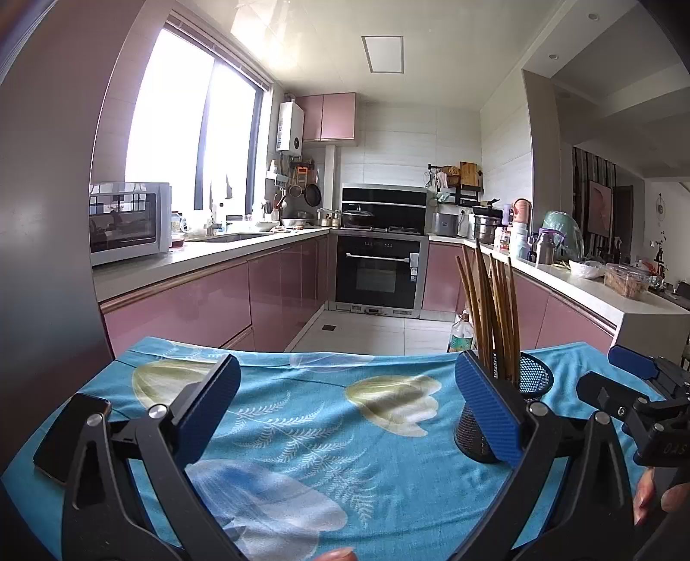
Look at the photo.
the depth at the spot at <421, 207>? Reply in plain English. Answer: It's about 2.63 m away.
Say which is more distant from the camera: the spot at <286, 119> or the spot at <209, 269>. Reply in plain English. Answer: The more distant is the spot at <286, 119>.
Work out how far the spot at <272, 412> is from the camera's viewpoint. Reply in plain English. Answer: Depth: 0.28 m.
